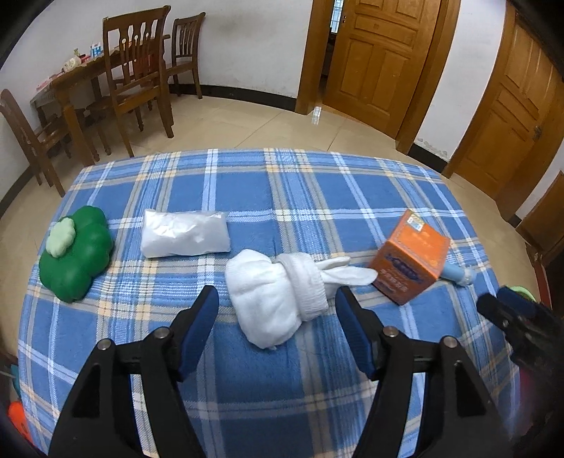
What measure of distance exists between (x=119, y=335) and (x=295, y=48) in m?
1.83

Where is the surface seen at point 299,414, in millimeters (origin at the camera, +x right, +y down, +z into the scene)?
(12, 113, 99)

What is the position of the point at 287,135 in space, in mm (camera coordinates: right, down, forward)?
(52, -659, 1366)

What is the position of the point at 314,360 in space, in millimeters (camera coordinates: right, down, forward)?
(22, 83, 123)

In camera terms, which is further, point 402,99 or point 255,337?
point 402,99

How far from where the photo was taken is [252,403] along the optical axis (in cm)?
10.2

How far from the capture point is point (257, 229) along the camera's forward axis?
0.594ft

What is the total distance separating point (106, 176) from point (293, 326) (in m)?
0.28

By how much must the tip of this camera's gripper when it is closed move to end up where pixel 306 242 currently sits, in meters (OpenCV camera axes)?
(0.022, -0.027, 0.047)

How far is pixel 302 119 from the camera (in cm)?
155.1

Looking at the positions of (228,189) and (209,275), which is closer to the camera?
(209,275)

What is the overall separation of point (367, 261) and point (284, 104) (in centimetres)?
181.8

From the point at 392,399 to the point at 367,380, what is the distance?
9.6 cm

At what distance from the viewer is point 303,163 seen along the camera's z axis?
0.24m

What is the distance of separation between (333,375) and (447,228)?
218 mm

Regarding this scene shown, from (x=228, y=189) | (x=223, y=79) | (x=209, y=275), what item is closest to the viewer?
(x=209, y=275)

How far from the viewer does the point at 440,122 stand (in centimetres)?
111.7

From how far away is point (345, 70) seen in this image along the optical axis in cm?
145.0

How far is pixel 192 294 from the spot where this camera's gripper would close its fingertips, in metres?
0.06

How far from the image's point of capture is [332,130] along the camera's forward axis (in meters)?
1.49

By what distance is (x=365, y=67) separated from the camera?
1323 mm

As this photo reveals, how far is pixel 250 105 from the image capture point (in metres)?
1.65

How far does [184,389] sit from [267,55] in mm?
1931

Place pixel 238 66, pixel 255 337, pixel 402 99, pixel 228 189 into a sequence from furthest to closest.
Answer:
1. pixel 238 66
2. pixel 402 99
3. pixel 228 189
4. pixel 255 337

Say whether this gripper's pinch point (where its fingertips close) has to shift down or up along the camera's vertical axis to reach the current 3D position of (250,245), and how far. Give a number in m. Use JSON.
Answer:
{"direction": "up", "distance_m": 0.025}

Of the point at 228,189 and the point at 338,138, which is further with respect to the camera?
the point at 338,138

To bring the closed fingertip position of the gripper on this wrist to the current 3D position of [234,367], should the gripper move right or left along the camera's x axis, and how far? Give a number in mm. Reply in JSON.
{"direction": "left", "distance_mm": 28}
